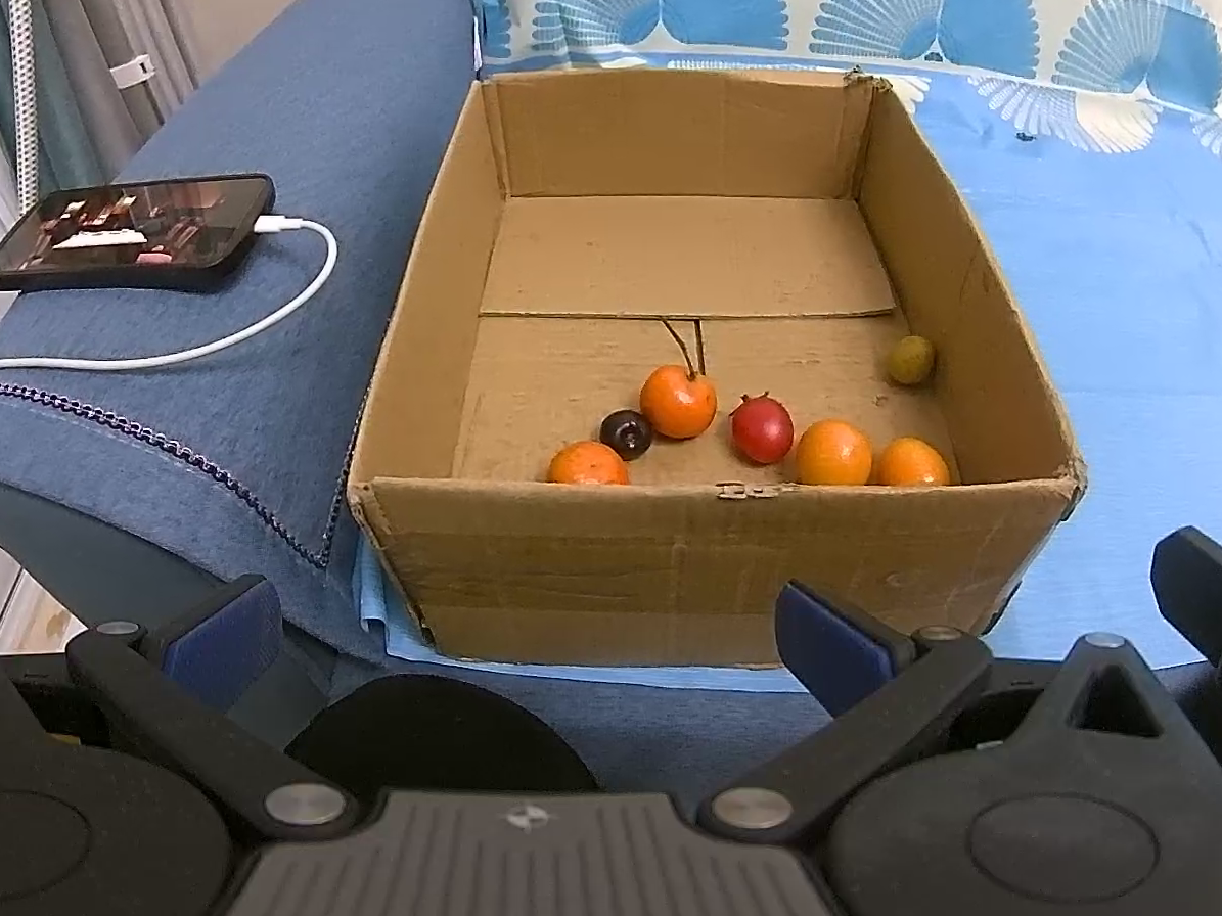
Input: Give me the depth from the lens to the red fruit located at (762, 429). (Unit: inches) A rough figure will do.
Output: 14 inches
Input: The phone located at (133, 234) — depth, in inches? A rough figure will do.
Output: 13 inches
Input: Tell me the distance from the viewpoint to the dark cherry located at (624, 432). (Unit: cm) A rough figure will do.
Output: 38 centimeters
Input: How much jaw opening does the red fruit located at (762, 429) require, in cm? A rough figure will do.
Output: 3 centimeters
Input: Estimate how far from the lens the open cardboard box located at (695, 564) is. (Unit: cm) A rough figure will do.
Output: 28 centimeters
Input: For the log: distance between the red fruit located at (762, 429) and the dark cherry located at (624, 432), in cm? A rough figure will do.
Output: 7 centimeters
